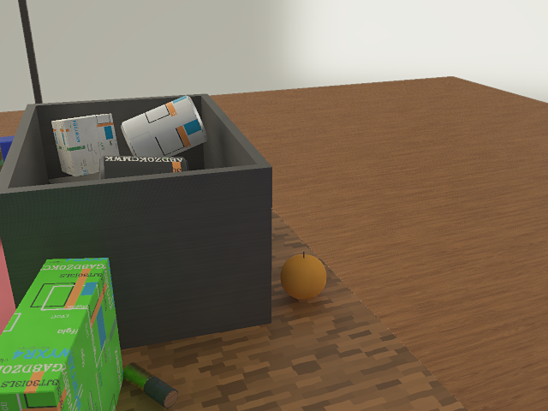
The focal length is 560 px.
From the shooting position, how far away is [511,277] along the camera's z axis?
240.1cm

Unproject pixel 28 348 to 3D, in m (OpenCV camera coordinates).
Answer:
(-0.195, 0.114, 0.444)

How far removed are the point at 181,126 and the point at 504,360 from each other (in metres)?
1.573

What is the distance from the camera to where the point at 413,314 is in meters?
2.146

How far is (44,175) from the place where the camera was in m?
0.923

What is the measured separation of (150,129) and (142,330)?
285 mm

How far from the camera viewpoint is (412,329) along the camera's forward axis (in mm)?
2062

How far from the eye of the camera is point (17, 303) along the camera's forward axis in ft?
2.048

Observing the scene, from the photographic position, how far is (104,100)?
946 mm

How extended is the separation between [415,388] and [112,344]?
1.110ft

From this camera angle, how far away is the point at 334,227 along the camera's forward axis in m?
2.839

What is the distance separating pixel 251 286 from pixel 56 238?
0.787ft

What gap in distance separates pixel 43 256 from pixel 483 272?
2181mm

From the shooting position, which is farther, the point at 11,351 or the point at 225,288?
the point at 225,288

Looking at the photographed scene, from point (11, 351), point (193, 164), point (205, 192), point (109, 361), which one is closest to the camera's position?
point (11, 351)

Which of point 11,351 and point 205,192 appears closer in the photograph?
point 11,351

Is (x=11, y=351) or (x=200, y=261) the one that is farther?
(x=200, y=261)

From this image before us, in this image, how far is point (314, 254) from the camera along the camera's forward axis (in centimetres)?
91.2

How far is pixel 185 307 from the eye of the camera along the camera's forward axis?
2.268 ft

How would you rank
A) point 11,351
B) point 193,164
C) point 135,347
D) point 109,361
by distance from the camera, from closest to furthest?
point 11,351 → point 109,361 → point 135,347 → point 193,164

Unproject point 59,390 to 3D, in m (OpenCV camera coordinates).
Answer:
(-0.159, 0.137, 0.414)

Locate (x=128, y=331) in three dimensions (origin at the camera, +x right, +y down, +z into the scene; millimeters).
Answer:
(-178, 154, 681)

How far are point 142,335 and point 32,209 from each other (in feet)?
0.680
